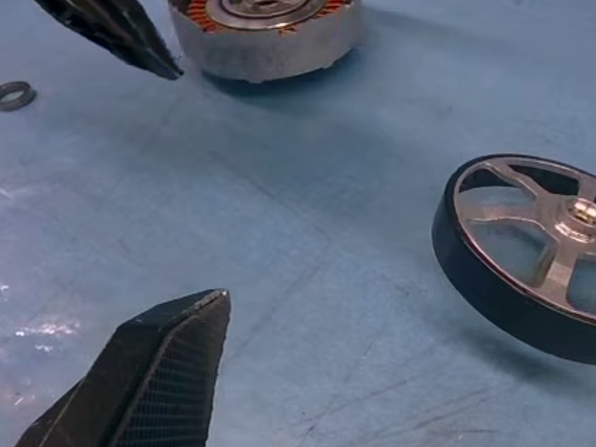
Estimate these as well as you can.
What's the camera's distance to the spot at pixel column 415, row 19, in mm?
333
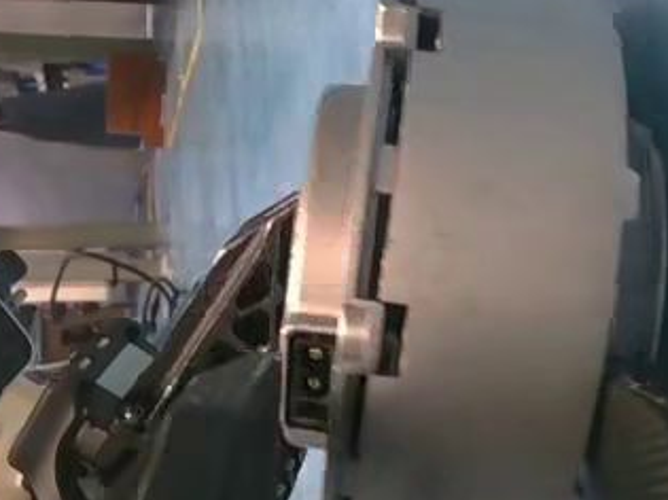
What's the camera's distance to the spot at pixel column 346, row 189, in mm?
102
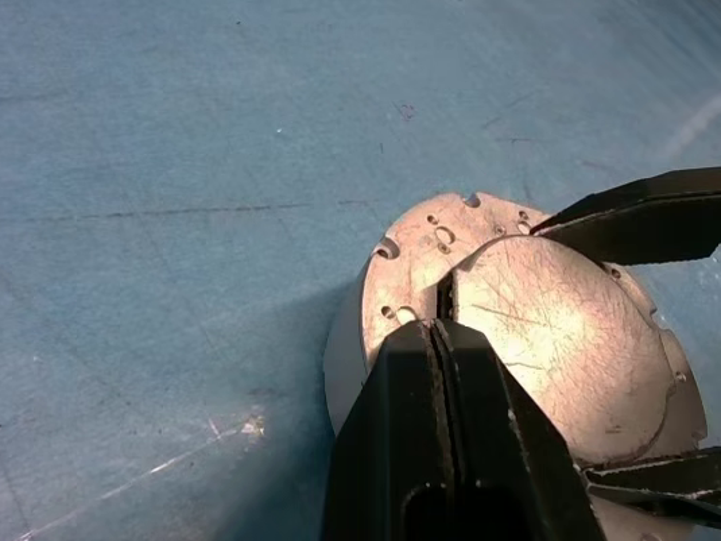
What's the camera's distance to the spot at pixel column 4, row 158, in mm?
139
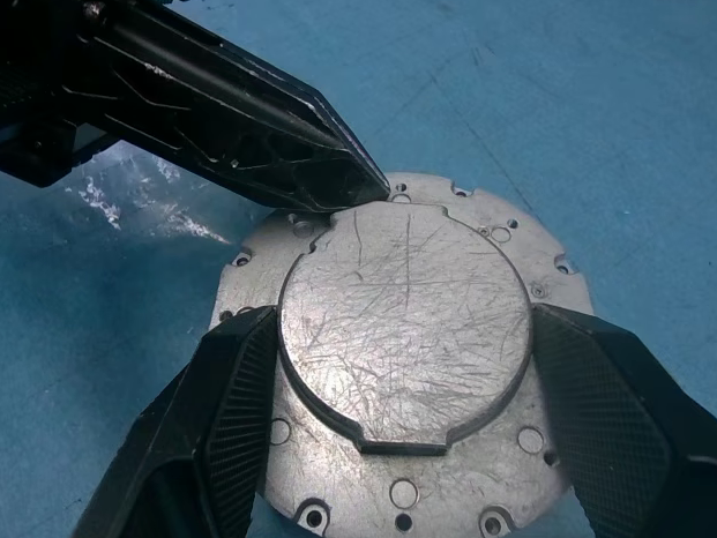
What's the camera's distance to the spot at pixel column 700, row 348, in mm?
143
